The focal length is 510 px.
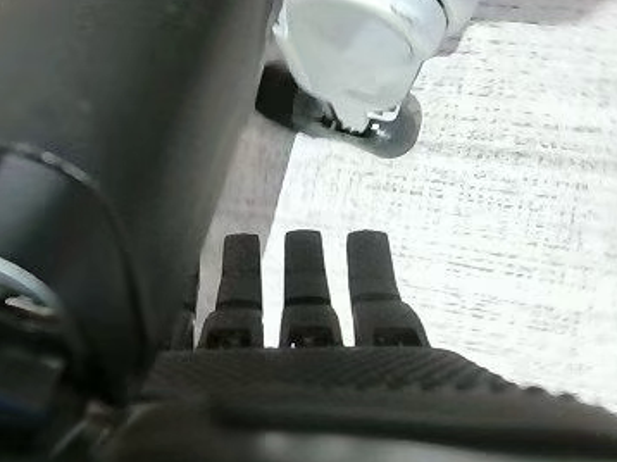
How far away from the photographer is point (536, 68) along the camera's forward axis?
587 millimetres

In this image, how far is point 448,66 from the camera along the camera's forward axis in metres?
0.599

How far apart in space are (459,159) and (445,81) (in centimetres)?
8.7

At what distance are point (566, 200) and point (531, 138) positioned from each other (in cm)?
7.2

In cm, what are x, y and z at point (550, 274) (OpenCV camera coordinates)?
(24.4, 4.5, 58.6)

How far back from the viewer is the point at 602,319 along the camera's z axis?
1.904ft

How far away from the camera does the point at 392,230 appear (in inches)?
23.85

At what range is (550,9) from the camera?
0.586 m

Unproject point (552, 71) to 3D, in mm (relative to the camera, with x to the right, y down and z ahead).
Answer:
(247, -166, 585)

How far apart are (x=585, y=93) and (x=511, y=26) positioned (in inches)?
4.01

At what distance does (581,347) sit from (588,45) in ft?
1.006

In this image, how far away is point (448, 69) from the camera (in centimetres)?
59.9

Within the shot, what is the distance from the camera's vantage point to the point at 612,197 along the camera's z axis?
1.896 feet

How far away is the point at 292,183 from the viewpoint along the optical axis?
0.624 metres

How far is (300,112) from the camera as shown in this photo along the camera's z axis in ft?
1.948

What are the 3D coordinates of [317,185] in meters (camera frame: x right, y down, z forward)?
(0.010, -0.054, 0.619)
